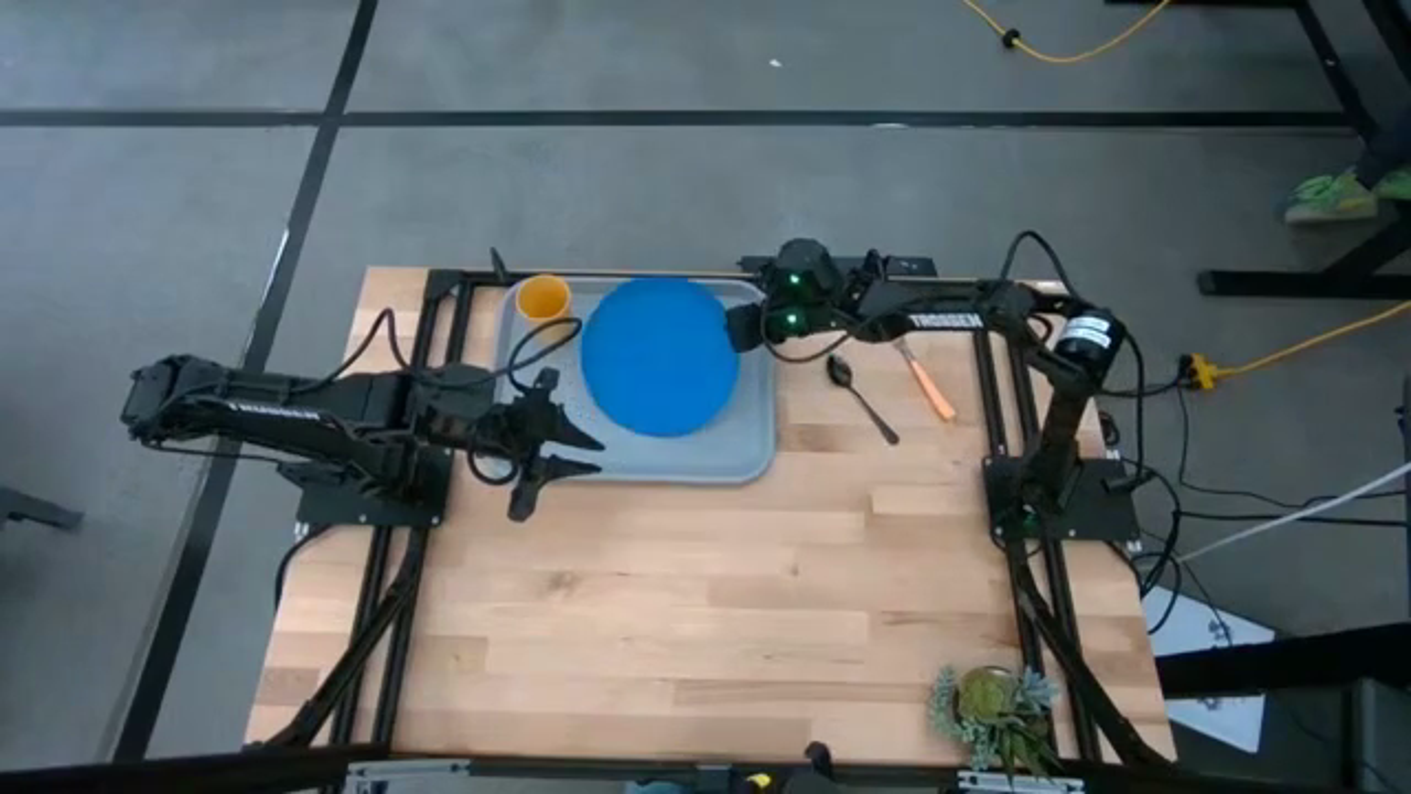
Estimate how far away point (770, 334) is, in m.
1.01
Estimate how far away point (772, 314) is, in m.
0.98
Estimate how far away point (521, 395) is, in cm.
79.5
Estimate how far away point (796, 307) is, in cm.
95.9
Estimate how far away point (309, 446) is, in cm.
85.8
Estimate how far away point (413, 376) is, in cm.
77.1
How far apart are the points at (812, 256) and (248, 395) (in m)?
0.65
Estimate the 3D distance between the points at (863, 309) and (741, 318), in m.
0.16
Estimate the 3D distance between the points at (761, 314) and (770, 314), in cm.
1.4
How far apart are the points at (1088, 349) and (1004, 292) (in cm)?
10.2
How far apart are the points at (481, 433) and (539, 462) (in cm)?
7.1
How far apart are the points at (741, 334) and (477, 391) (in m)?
0.37
